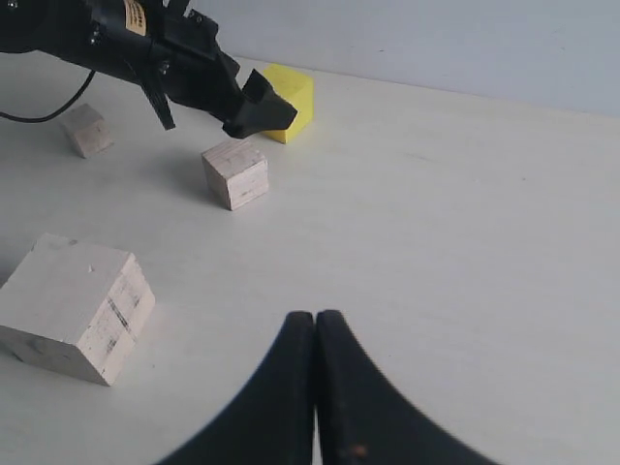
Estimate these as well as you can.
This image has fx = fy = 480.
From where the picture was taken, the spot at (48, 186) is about 21 inches away.
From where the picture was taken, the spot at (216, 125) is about 24 inches away.
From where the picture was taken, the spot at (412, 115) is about 24 inches away.
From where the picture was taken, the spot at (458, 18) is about 22 inches away.
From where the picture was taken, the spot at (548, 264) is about 18 inches away.
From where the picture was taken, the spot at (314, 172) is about 22 inches away.
